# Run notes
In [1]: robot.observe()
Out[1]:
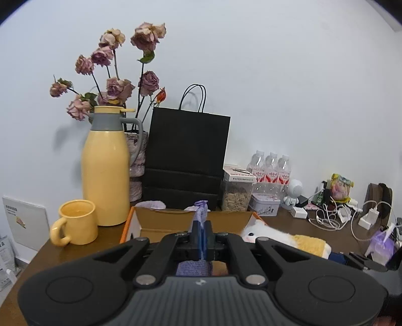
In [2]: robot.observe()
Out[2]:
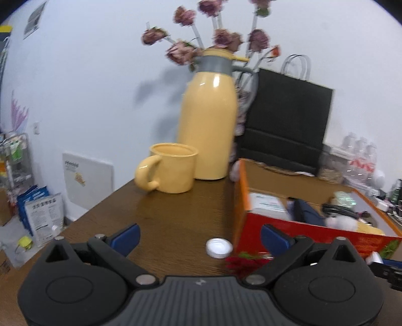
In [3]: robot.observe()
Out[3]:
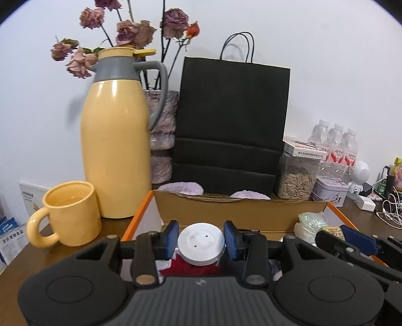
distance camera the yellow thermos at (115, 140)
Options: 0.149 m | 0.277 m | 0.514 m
0.277 m
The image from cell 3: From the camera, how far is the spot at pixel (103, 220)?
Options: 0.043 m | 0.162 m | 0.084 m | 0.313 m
0.313 m
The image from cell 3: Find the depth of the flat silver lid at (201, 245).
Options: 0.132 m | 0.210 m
0.132 m
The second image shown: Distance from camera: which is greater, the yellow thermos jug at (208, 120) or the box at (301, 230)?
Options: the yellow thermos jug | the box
the yellow thermos jug
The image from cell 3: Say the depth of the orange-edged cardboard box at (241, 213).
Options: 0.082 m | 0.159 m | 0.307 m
0.307 m
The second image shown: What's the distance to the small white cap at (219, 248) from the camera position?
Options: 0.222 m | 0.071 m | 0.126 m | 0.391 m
0.222 m
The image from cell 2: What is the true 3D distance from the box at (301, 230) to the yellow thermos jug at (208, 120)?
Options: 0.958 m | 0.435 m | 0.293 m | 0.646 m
0.293 m
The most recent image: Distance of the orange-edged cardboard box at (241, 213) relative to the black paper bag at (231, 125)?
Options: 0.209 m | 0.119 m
0.209 m
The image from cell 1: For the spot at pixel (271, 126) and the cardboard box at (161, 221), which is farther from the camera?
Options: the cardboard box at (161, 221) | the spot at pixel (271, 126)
the spot at pixel (271, 126)
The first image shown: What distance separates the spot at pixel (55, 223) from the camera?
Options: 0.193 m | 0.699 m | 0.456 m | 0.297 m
0.297 m
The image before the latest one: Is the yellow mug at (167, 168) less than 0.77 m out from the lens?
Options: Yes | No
Yes
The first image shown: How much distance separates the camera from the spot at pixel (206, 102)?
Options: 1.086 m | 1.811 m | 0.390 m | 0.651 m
0.651 m
